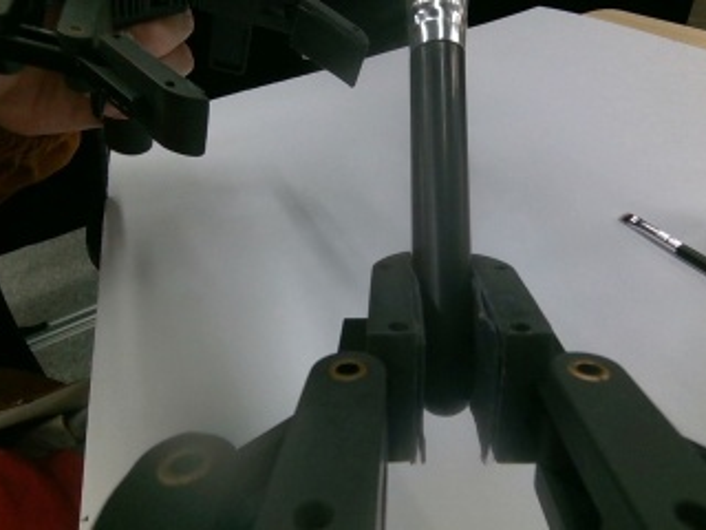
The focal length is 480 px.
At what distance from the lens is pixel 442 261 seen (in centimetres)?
8.3

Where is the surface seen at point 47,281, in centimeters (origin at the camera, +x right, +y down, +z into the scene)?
(-85.2, 4.6, 142.1)

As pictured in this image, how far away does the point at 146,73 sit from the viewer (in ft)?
0.488

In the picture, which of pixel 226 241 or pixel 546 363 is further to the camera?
pixel 226 241

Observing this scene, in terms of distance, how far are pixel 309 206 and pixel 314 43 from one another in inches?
4.49

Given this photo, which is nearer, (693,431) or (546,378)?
(546,378)

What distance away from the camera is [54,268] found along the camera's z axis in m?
1.466

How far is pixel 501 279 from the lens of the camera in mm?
84

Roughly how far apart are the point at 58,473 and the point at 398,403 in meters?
0.323

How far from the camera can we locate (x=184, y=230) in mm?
324

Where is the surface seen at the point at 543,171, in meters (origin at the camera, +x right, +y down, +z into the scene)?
(0.122, -0.060, 0.296)

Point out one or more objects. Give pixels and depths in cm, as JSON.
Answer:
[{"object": "thick dark brush handle", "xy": [442, 210], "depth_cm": 8.1}]

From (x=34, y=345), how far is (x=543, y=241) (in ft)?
4.330

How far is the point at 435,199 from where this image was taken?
8.2 centimetres

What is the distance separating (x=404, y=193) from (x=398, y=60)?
250mm

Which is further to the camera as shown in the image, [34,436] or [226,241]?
[34,436]

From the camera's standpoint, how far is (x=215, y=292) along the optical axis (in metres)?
0.270

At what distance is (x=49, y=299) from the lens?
1.353 metres
